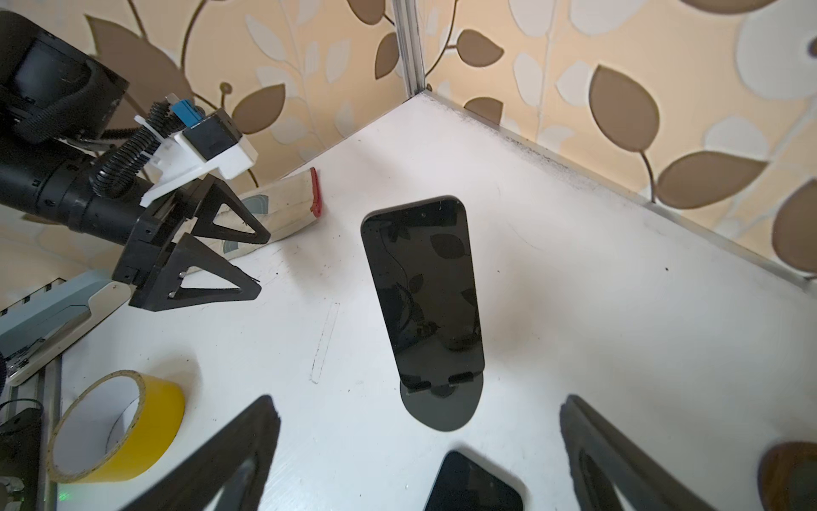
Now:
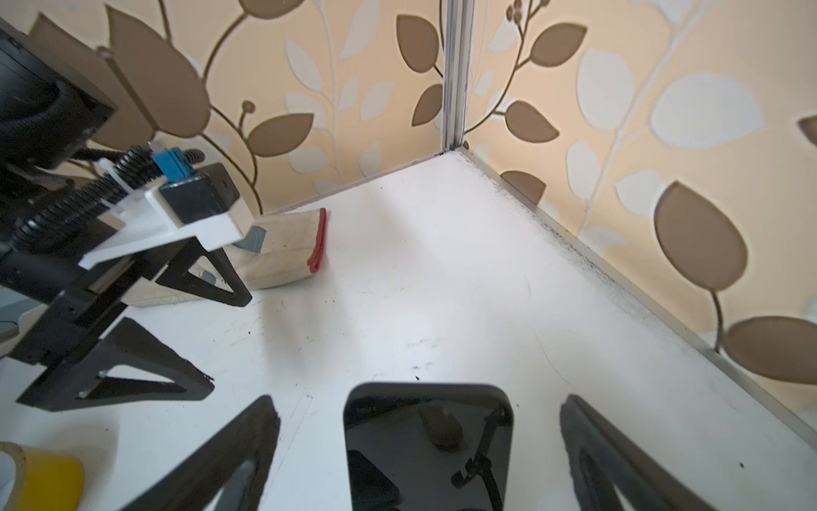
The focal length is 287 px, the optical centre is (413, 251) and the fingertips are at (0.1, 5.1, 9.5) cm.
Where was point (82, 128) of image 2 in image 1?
[110, 100]
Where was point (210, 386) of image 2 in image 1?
[258, 287]
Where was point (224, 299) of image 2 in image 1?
[248, 239]
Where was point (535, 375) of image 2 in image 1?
[510, 249]
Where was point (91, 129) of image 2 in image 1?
[116, 101]
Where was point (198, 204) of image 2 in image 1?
[214, 139]
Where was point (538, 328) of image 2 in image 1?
[509, 216]
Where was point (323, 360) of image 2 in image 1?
[341, 277]
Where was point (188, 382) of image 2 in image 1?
[240, 281]
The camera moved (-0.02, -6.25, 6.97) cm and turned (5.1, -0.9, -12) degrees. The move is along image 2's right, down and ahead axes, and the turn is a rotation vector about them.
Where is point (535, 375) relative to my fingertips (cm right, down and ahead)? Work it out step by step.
Match in image 1: (510, 249)
Lens distortion: small, but non-square pixels can throw off triangulation
Estimated depth ≈ 29.0 cm
Right of the camera ≈ 12.4 cm
Down from the camera ≈ 11.7 cm
Offset = (right, down, depth) - fingertips = (12.4, 11.7, 29.0) - (0.1, 5.1, 9.5) = (12.3, 6.6, 19.5) cm
Between the fingers? no
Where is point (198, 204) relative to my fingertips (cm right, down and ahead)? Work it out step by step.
Match in image 1: (214, 139)
Lens distortion: small, but non-square pixels can throw off triangulation
Estimated depth ≈ 17.7 cm
Right of the camera ≈ -13.3 cm
Down from the camera ≈ -2.7 cm
Offset = (right, down, depth) - fingertips = (-13.3, -2.7, 17.7) - (0.1, 5.1, 9.5) = (-13.4, -7.8, 8.2) cm
Between the fingers? no
